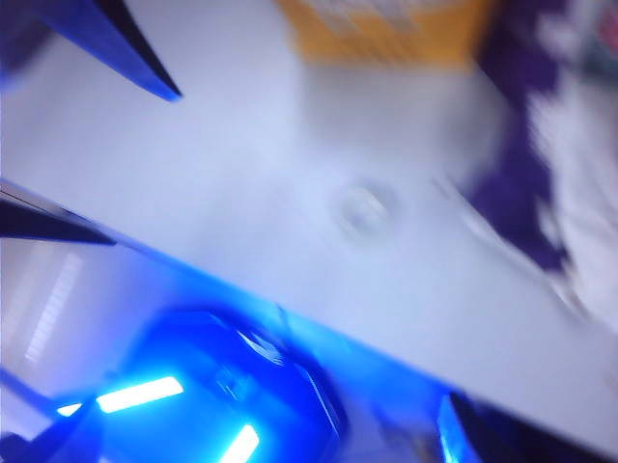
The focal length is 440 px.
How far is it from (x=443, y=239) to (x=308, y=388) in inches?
30.23

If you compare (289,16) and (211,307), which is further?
(211,307)

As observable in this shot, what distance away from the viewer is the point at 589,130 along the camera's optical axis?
31.0 cm

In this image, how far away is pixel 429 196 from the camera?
0.368 meters

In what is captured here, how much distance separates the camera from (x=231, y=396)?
0.982m

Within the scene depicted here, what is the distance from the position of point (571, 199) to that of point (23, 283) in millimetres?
1364

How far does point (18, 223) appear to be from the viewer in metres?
0.161

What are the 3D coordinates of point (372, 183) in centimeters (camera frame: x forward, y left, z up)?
(37.6, -5.0, 4.0)

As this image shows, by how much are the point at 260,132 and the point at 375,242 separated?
0.143 meters

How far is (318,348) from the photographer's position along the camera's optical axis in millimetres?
1099

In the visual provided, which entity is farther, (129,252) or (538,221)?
(129,252)

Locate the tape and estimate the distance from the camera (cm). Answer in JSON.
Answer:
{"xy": [362, 209], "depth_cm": 37.5}

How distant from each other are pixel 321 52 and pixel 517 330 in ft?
0.927

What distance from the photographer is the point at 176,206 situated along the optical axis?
1.312 ft

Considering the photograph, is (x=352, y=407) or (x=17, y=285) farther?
(x=17, y=285)

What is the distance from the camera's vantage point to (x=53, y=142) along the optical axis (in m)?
0.427

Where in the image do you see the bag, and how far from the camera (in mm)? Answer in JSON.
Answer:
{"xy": [386, 30], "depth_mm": 322}

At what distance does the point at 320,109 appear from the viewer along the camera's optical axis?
391 mm

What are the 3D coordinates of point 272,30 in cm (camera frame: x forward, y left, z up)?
(40.7, 3.8, 18.4)
